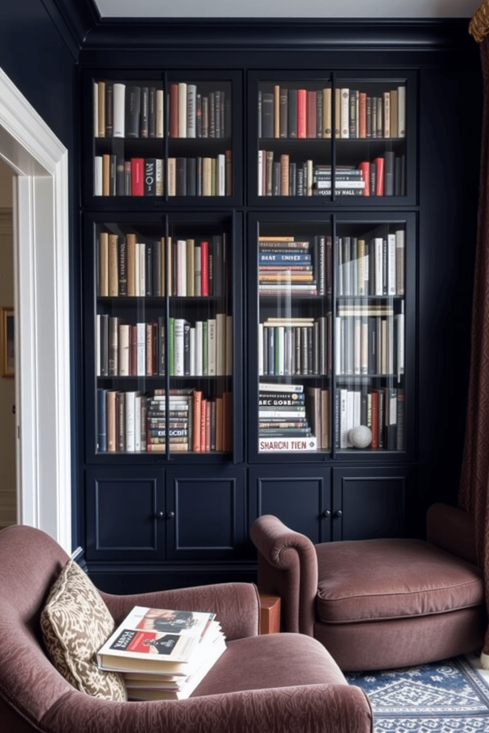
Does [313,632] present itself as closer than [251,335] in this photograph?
Yes

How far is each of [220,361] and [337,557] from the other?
1.15 m

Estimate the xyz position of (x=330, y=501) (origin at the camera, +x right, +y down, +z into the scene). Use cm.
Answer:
(44, 70, 370)

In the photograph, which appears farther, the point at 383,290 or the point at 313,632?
the point at 383,290

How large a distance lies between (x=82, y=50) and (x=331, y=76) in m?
1.28

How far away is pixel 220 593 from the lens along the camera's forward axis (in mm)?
2326

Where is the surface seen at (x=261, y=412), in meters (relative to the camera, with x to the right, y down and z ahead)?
(0.09, 0.24, 3.70)

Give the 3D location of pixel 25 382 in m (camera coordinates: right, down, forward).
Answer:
(-0.99, 0.07, 3.25)

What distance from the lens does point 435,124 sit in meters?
3.67

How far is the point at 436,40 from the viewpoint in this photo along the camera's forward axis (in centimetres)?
364

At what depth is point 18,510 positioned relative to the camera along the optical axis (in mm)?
3244

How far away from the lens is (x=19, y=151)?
2.82 m

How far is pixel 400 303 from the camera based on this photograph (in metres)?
3.71

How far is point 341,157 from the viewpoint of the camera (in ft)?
12.1

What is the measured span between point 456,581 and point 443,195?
1.91 metres

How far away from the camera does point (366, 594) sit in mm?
2912

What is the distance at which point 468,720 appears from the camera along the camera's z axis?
2.60 meters

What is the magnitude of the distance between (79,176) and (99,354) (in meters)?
0.91

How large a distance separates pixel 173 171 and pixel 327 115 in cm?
84

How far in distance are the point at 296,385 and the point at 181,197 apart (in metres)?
1.13
